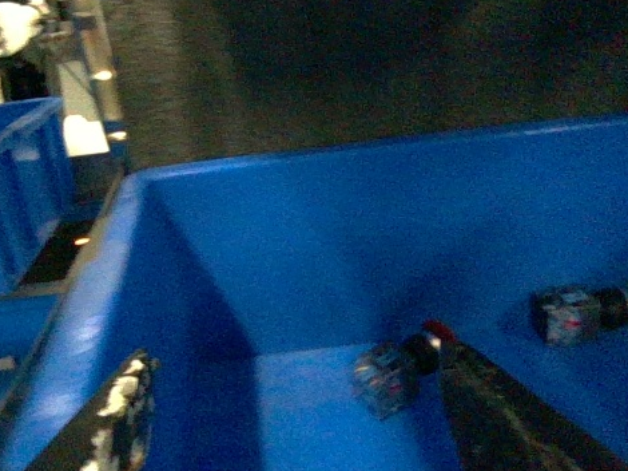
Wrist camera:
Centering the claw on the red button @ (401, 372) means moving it nine centimetres to the right and nineteen centimetres down.
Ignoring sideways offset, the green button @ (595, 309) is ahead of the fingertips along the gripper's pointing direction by twenty-four centimetres.
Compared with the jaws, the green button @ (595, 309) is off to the right.
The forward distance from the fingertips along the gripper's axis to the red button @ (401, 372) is nineteen centimetres.
